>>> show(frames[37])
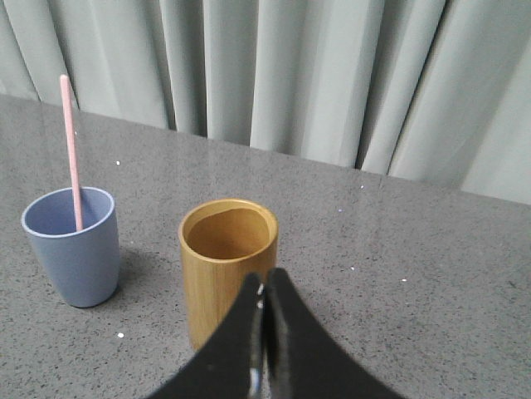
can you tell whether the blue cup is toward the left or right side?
left
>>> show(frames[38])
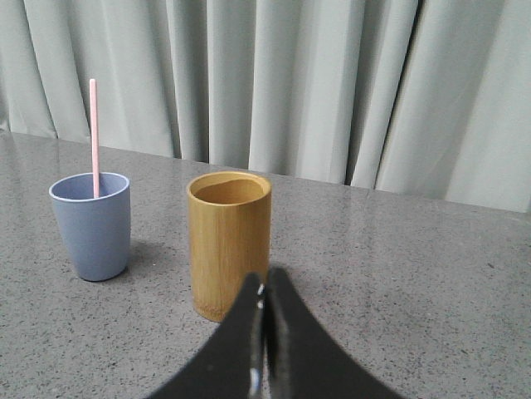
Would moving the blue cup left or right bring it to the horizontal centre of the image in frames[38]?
right
